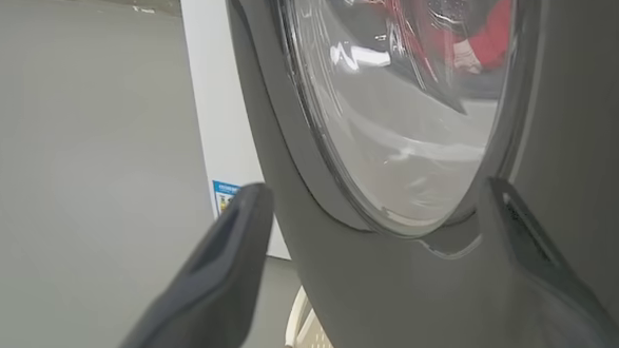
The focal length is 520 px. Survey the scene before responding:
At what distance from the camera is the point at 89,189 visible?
2.587 feet

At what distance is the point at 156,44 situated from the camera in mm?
1156

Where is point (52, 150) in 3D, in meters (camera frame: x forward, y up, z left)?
(0.857, 0.038, 0.390)

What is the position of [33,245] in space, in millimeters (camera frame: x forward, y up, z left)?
(706, -88, 340)

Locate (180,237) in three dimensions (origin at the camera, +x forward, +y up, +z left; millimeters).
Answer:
(715, -83, 164)

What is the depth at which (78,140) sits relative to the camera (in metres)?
0.88

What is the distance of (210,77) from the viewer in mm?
567

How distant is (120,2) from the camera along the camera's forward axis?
1.31m

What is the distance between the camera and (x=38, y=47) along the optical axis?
1.12 m

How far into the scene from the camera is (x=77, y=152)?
0.85 meters

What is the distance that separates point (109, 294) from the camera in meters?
0.65

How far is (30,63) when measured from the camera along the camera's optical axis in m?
1.06
